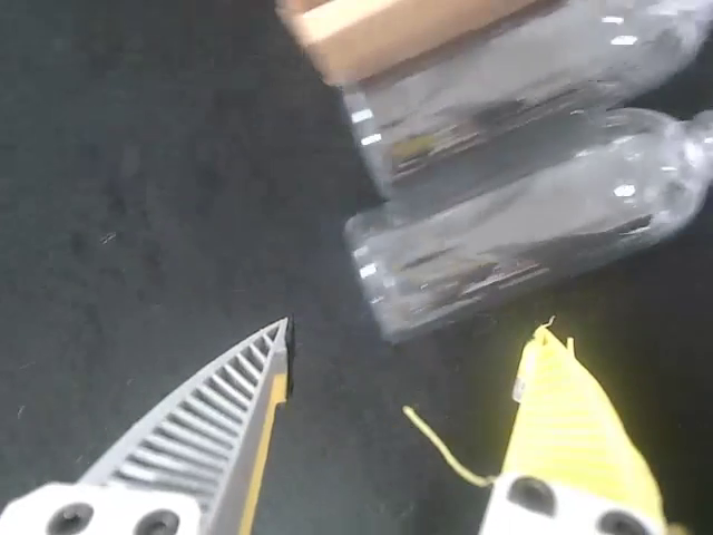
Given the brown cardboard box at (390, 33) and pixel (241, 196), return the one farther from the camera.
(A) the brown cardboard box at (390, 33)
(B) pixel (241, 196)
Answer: B
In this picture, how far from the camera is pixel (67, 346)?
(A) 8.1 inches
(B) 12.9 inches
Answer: A
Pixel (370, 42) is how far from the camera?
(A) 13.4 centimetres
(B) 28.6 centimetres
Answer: A
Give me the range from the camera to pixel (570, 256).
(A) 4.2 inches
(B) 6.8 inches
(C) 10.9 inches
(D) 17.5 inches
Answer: B
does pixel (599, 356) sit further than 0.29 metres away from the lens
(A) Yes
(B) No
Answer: B
